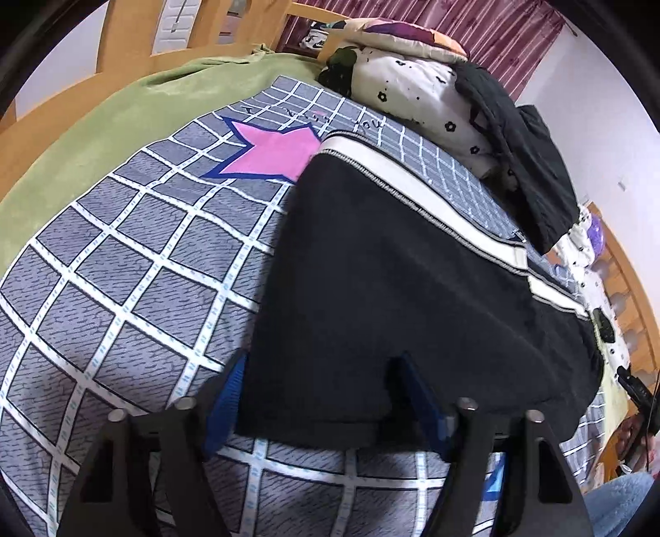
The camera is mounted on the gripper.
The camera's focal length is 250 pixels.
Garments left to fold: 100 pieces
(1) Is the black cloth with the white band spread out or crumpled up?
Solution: It is spread out mostly flat on the bed.
(2) Do you think the point at column 440, row 151 or the point at column 265, row 472 is closer to the camera?
Solution: The point at column 265, row 472.
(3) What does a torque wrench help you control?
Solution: It helps you control how tightly a bolt or nut is turned.
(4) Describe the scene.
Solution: A black piece of fabric with a white band along one edge lies on a bed with a grey and white grid-patterned cover. A pile of fabric items, including a dark garment, sits at the far side near a wooden bed frame. Dark gripper fingers reach in from the bottom of the view.
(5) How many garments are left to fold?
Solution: 100 pieces
(6) Work out which of the point at column 314, row 436 and the point at column 428, row 156 is closer to the camera.
Solution: The point at column 314, row 436.
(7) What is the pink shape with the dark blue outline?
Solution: A star on the bed cover
(8) What's the range from the camera to the grid-patterned bedspread at column 124, row 264?
Solution: ~10.1 cm.
(9) Report the depth value at the point at column 379, row 460.
Solution: ~9.8 cm.
